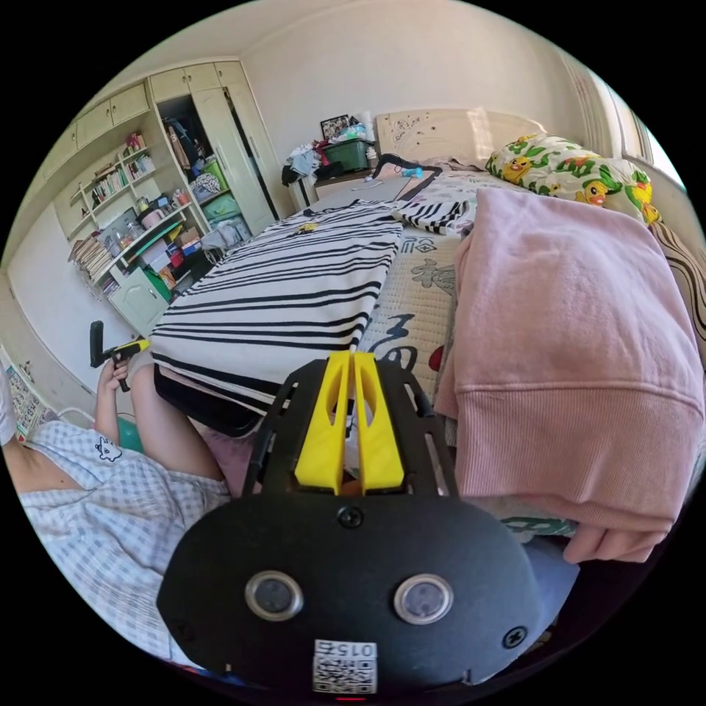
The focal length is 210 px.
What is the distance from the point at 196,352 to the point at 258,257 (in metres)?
0.32

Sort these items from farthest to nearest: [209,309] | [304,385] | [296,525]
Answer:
[209,309], [304,385], [296,525]

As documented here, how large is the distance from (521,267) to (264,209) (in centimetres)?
301.5

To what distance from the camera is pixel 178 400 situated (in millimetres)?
310

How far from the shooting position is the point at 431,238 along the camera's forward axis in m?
0.35

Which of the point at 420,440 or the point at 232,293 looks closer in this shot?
the point at 420,440

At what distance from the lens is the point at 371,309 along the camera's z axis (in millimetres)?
246

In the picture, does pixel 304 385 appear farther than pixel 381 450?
Yes

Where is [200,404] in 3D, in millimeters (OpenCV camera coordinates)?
(-249, 77, 285)

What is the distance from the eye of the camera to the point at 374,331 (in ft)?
0.79

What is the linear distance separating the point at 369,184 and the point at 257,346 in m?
1.27

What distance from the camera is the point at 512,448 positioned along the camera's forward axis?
0.11m

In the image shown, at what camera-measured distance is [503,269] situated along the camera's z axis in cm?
15.0

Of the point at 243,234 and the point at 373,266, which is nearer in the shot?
the point at 373,266

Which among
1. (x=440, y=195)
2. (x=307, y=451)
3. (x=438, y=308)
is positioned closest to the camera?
(x=307, y=451)

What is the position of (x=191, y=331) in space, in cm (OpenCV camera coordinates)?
(-31.7, -5.3, 33.9)

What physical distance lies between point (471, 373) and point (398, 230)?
0.38 meters

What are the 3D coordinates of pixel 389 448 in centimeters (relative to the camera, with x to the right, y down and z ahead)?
(1.3, 3.1, 6.7)

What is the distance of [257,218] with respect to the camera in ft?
7.00

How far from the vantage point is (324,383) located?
0.10m

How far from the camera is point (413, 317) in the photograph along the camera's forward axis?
239 millimetres

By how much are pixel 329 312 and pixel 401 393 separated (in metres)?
0.20

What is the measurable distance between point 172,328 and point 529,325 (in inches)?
24.03
